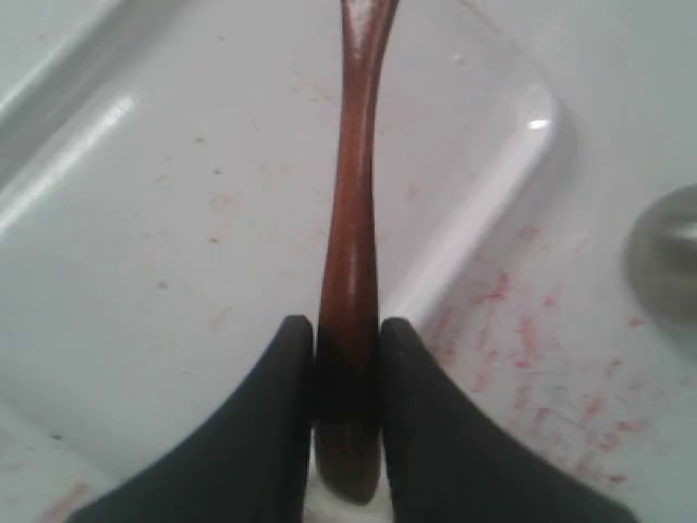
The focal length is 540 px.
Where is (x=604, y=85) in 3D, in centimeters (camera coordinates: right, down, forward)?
(13.7, -8.2, 28.8)

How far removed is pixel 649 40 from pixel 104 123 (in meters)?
0.284

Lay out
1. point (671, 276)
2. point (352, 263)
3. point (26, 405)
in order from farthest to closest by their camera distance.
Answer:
point (671, 276) > point (26, 405) > point (352, 263)

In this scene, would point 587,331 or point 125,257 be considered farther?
point 587,331

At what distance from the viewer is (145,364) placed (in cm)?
22.1

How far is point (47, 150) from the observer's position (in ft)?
0.726

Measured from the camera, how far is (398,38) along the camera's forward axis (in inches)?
10.33

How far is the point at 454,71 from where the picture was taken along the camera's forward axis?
10.50 inches

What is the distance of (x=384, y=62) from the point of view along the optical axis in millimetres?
260

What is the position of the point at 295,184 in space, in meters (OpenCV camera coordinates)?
(-0.023, -0.025, 0.243)

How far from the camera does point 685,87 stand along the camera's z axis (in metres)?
0.300

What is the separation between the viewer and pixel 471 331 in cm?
25.6

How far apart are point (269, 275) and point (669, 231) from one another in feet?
0.607

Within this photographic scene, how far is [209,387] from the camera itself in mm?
225

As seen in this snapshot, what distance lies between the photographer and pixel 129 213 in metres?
0.226

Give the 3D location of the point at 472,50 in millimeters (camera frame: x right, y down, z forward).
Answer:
(62, -95, 269)

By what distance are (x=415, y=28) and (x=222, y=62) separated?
0.095 metres

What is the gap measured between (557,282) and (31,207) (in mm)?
240

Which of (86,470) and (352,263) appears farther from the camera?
(86,470)

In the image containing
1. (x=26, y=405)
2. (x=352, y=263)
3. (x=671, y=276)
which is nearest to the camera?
(x=352, y=263)

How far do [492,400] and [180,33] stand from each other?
0.221 metres

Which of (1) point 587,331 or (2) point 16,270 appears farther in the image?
(1) point 587,331

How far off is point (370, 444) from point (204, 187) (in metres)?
0.152
